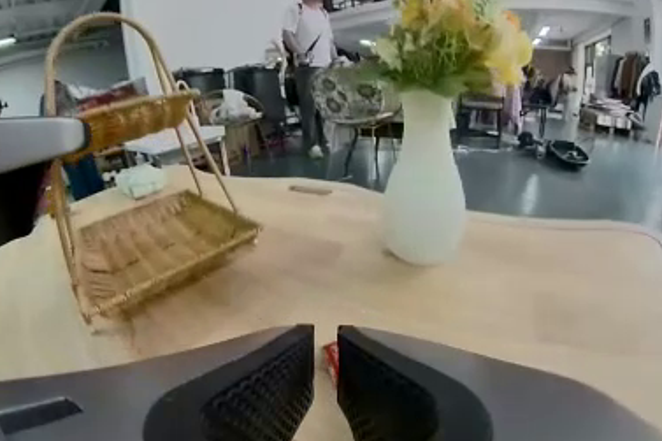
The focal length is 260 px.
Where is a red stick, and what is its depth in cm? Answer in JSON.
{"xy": [329, 359], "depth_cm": 19.2}
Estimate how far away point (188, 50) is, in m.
2.433
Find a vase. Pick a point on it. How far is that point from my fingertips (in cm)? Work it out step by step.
Where the fingertips would meet: pixel (311, 320), depth ≈ 10.7 cm
Vase: pixel (425, 197), depth ≈ 27.1 cm
Forward = object depth - fingertip depth = 27.1 - 10.7 = 16.4 cm
Right of the fingertips ≈ 11.1 cm
Down from the fingertips ≈ -5.1 cm
Distance = √(forward² + right² + down²) = √(16.4² + 11.1² + (-5.1)²) = 20.4 cm
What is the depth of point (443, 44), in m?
0.184
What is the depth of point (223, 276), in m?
0.317
